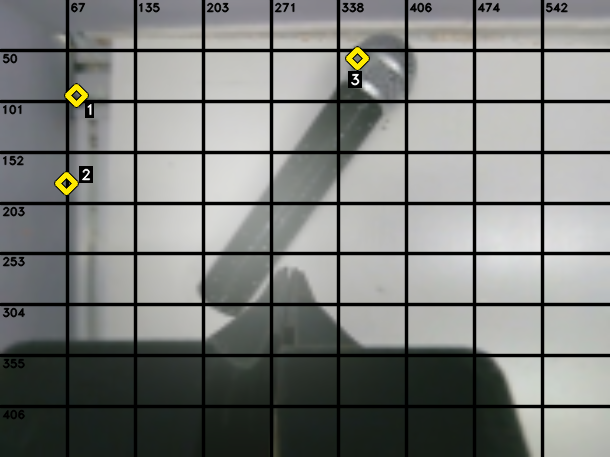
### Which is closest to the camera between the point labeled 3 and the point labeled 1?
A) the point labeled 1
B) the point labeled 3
B

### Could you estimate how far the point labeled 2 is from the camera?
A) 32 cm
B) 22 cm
A

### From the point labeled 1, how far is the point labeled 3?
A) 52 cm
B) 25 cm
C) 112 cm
B

